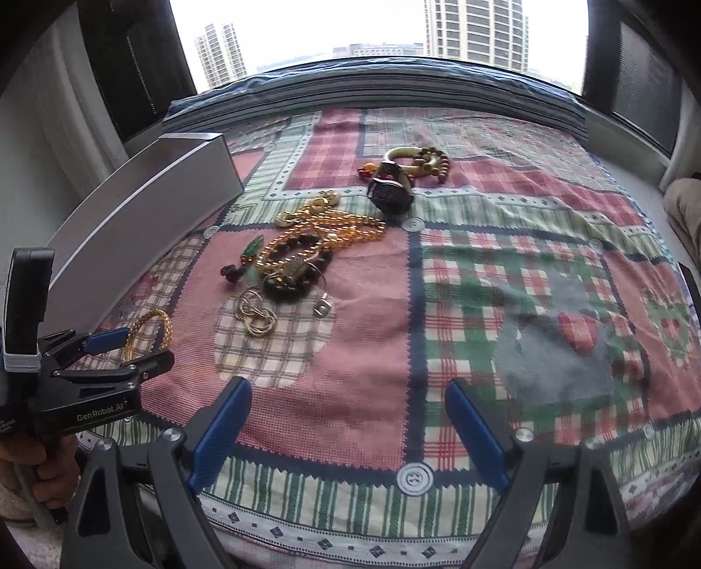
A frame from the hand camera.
The camera sees the white box seen at (145, 197) at a depth of 24.0 centimetres.
The camera sees point (479, 504) at a depth of 12.0 centimetres.
The camera sees point (331, 494) at a depth of 14.0 centimetres.
The camera sees point (442, 442) at a depth of 15.3 centimetres.
The camera sees point (352, 322) at a depth of 21.1 centimetres.
The camera sees point (429, 494) at a depth of 13.2 centimetres.
Of point (134, 277) and point (267, 431), the more remote from the camera is point (134, 277).
The actual distance between the white box seen at (145, 197) and point (352, 322) is close to 28.8 centimetres.
